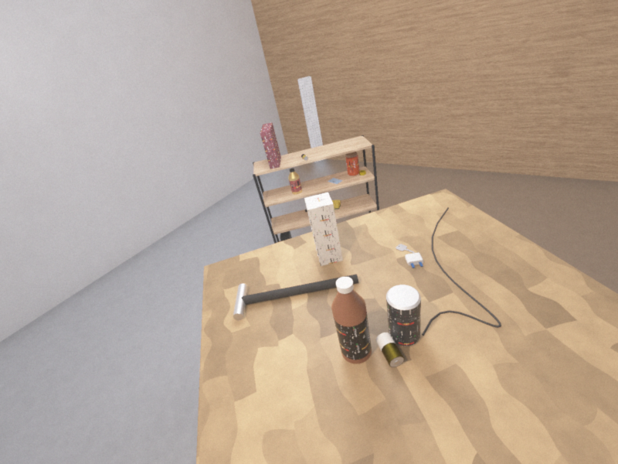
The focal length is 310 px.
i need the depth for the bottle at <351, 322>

22.2 in from the camera.

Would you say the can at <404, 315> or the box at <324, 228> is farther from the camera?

The box is more distant.

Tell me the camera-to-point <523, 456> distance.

I'd say 18.2 in.

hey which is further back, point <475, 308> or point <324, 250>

Point <324, 250> is farther.

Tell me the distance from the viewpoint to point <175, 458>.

Close to 54.1 in.

